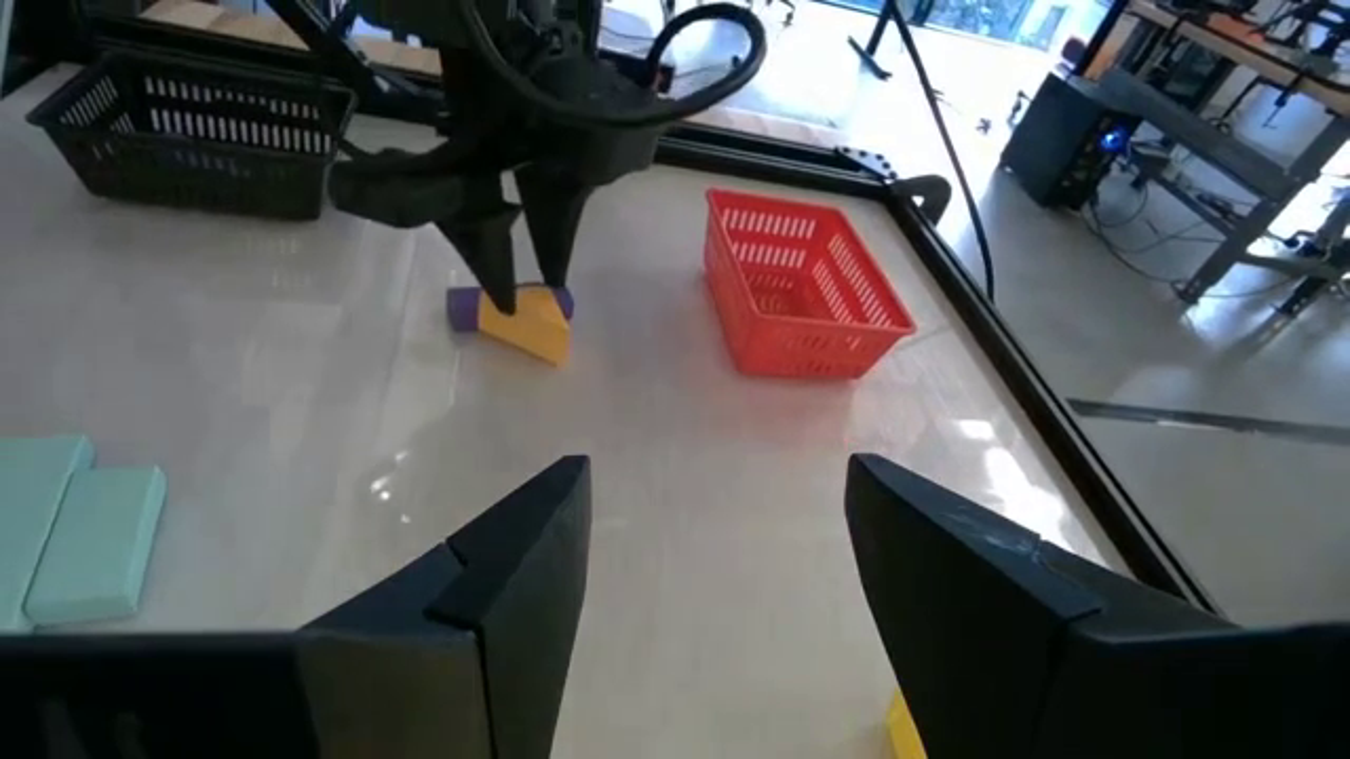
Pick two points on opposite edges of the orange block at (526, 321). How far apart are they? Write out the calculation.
Actual span ≈ 3.9 cm
Opposite edges: (515, 347), (542, 287)
Span in the image = sqrt((542 - 515)^2 + (347 - 287)^2) = 66 px
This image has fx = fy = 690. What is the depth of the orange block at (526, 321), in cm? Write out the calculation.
Distance = focal length * actual span / span in the image = 690 * 3.9 / 66 = 40.8 cm
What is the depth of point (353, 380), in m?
0.362
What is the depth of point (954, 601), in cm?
7.6
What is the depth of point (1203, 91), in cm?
309.7
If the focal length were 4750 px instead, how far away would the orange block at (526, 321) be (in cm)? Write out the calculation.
Distance = focal length * actual span / span in the image = 4750 * 3.9 / 66 = 280.7 cm
